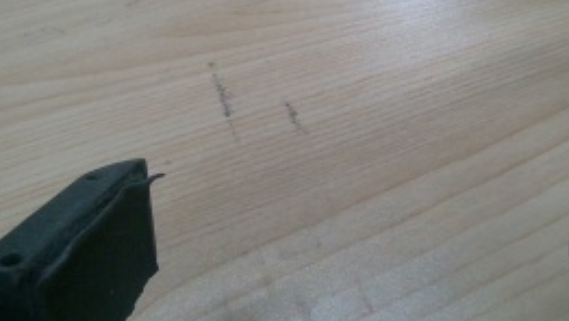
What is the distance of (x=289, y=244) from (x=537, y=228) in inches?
2.81

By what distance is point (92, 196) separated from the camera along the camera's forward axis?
7.8cm

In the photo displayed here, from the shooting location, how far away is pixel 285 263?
0.134 meters

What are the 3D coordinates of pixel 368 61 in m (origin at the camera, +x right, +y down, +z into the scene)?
(0.032, -0.037, 0.176)

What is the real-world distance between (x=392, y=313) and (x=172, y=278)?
0.202ft

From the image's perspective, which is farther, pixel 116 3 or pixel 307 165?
pixel 116 3

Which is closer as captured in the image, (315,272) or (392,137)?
(315,272)

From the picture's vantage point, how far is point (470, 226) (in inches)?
5.28

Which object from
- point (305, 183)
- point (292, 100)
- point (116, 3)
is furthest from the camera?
point (116, 3)

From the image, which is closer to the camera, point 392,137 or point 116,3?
point 392,137

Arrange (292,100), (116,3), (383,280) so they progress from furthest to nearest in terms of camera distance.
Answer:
(116,3) → (292,100) → (383,280)

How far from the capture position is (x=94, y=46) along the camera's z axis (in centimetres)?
19.8

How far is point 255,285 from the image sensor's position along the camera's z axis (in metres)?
0.132

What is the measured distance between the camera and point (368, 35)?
18.4 centimetres

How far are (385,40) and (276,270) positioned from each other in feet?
0.330

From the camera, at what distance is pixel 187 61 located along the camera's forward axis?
0.186 meters

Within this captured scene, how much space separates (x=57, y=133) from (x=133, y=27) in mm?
58

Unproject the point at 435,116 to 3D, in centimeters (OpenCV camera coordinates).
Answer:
(5.2, -1.5, 15.8)

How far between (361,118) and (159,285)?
0.273 ft

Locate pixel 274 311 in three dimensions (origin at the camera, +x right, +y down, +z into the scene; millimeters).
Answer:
(-2, 40, 127)

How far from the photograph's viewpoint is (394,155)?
5.96 inches

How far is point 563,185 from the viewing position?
0.138m
